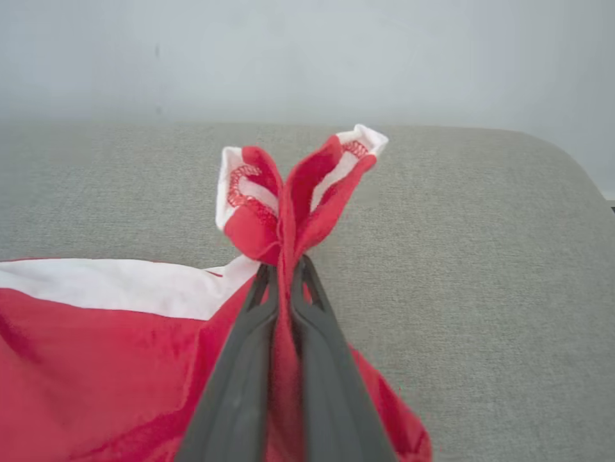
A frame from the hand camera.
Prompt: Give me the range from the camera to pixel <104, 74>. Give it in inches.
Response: 17

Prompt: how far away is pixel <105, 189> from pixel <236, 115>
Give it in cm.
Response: 29

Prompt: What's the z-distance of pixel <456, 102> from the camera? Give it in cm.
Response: 48

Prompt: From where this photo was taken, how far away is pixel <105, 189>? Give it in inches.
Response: 10

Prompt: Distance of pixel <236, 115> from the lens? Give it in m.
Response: 0.50

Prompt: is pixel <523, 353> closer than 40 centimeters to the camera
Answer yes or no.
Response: Yes

